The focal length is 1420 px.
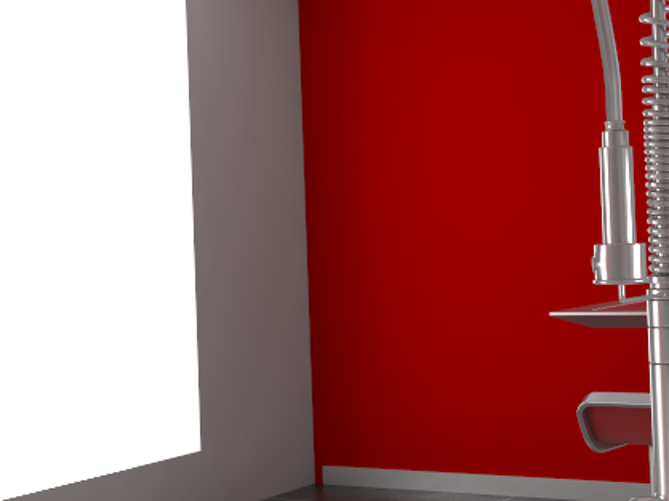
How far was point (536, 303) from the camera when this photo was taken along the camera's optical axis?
6.47 m

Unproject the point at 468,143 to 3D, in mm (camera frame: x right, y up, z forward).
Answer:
(629, 505, 6635)

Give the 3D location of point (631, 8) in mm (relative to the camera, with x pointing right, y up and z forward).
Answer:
(1314, 1070, 6178)

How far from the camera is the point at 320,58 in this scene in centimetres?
706

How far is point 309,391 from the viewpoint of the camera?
7137 mm

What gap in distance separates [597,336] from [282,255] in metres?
1.61

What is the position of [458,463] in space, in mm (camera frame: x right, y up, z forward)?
(588, -1003, 6716)

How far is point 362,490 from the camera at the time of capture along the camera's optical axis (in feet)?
22.6

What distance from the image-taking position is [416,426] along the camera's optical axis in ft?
22.4

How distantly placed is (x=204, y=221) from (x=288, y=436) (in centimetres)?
121

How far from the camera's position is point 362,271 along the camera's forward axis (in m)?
6.97

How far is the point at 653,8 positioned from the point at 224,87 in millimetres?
5440

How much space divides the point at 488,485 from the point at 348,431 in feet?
2.64

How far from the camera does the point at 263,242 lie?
6.83 m

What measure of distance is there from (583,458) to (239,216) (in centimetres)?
193

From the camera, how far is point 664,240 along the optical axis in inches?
48.7

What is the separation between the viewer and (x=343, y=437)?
23.2 ft

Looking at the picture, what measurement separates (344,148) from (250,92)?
565mm
